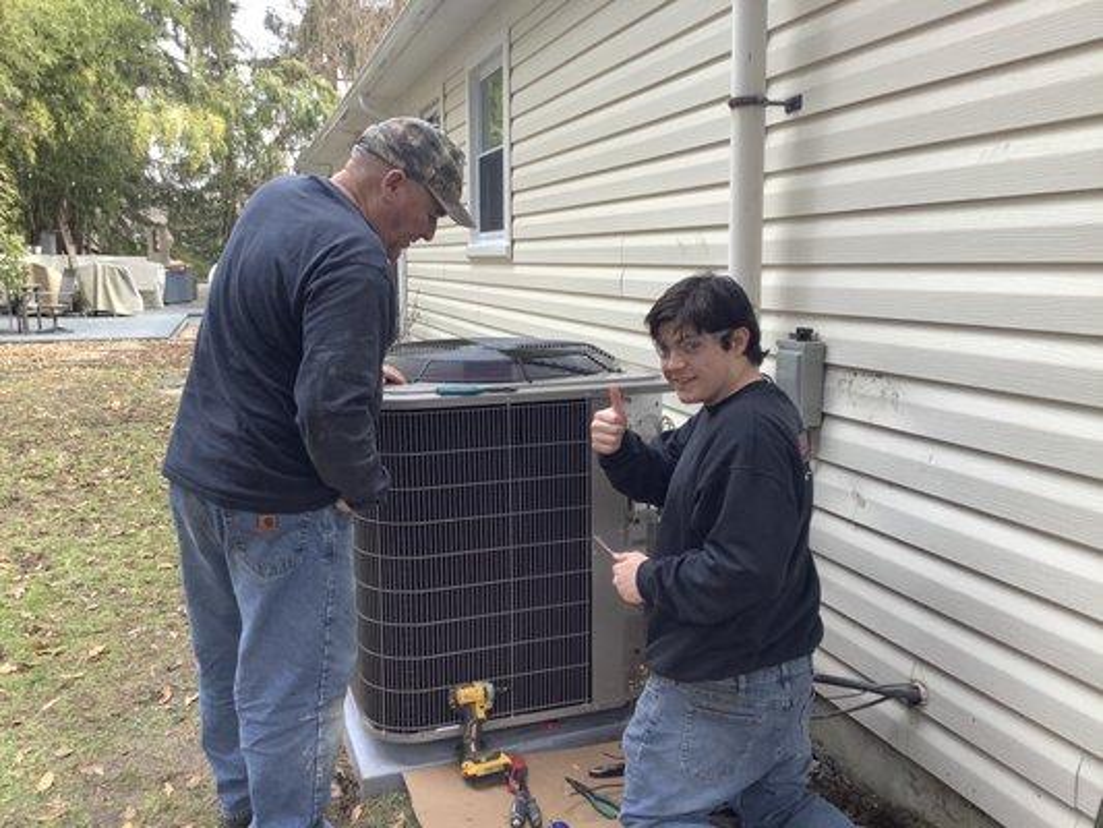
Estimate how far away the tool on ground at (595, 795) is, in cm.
274.2
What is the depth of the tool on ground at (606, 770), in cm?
288.7
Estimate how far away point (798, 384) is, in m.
2.92
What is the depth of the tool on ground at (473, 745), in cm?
282.8
